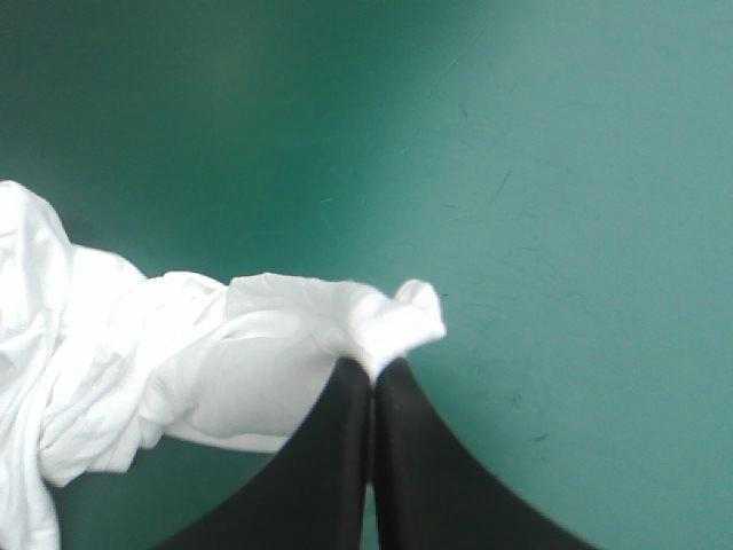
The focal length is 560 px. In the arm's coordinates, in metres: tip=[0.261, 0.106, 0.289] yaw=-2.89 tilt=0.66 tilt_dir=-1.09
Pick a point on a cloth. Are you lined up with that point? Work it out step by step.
Cloth: pixel (118, 360)
Spot straight below the gripper: (424, 406)
Error right in the picture ≈ -0.158 m
Error up in the picture ≈ 0.020 m
Picture right, in the arm's axes = (cos(yaw), sin(yaw)) = (cos(-2.89), sin(-2.89)) = (-0.969, -0.249)
Picture up, in the arm's axes = (-sin(yaw), cos(yaw)) = (0.249, -0.969)
Move = error right · picture right + error up · picture up = -0.158 · (-0.969, -0.249) + 0.020 · (0.249, -0.969) = (0.158, 0.020) m
Goal = tip + move = (0.261, 0.106) + (0.158, 0.020) = (0.419, 0.126) m
Distance to move = √(0.158² + 0.020²) = 0.159 m
Lined up (within 0.02 m)? 0.159 ≥ 0.02, so no
